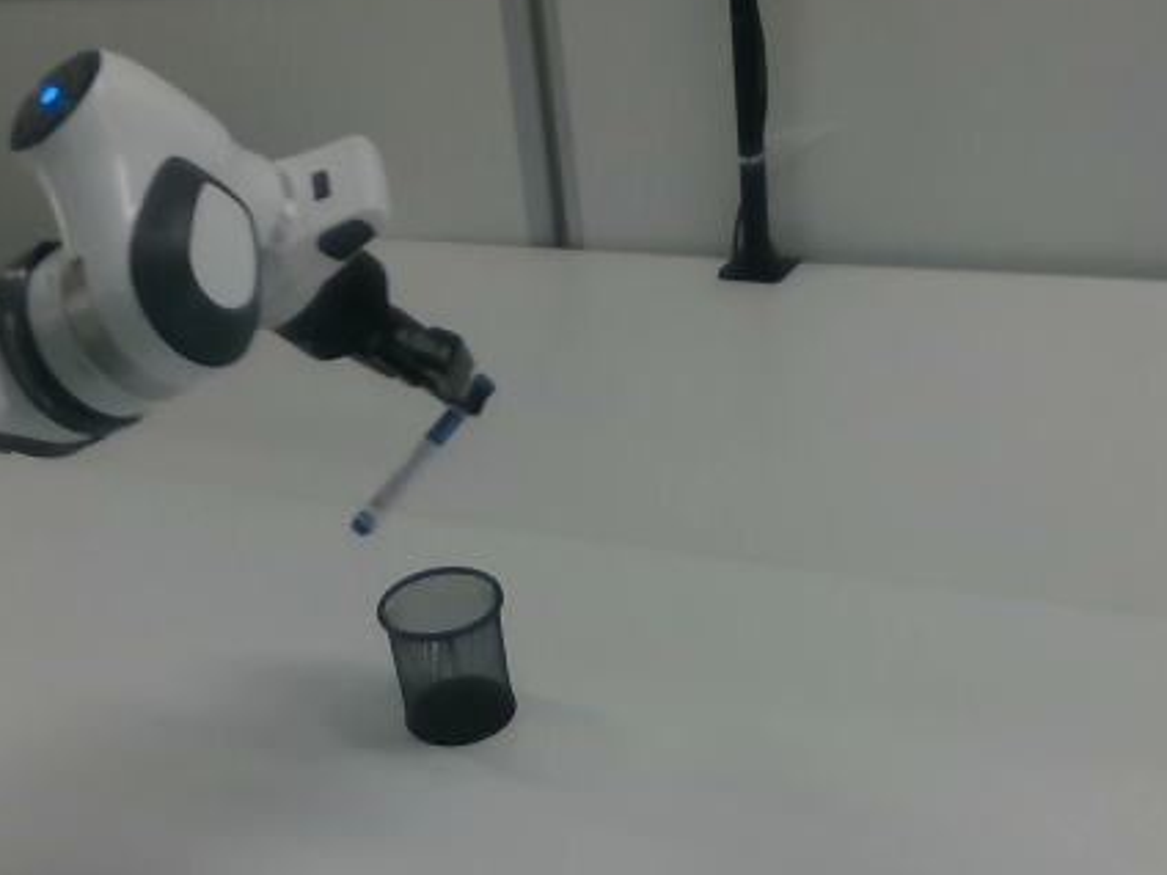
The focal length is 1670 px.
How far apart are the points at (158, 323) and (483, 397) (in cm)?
31.8
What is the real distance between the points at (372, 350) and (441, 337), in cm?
4.8
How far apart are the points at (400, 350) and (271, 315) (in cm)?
9.4
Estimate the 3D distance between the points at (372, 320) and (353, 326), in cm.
1.3
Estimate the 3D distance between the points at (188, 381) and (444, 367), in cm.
19.9
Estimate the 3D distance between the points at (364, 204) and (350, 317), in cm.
8.6
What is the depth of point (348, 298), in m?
1.00
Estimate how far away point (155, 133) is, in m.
0.88
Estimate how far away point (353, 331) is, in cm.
101.9
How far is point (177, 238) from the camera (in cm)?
85.3
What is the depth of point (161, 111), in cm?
88.7
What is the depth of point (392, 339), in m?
1.03
